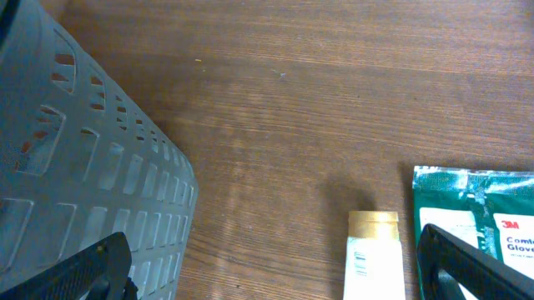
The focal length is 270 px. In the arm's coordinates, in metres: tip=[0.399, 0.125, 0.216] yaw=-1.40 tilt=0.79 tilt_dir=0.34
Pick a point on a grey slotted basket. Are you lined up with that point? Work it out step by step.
Grey slotted basket: at (97, 177)
Spot straight below the gripper: (298, 242)
Error right in the image ≈ -0.098 m
Error up in the image ≈ 0.033 m
Image right, in the arm's axes = (cos(yaw), sin(yaw)) = (cos(-1.40), sin(-1.40)) = (0.170, -0.985)
Image up, in the arm's axes = (-sin(yaw), cos(yaw)) = (0.985, 0.170)
Move = error right × image right + error up × image up = -0.098 × (0.170, -0.985) + 0.033 × (0.985, 0.170) = (0.016, 0.102) m
Target = tip + move = (0.399, 0.125) + (0.016, 0.102) = (0.415, 0.227) m
Length of the move = √(0.016² + 0.102²) = 0.103 m
Lined up (within 0.02 m)? 0.103 ≥ 0.02, so no
